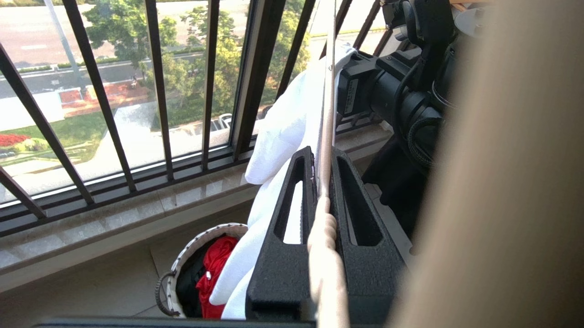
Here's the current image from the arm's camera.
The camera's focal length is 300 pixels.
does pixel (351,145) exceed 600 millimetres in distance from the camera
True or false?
true
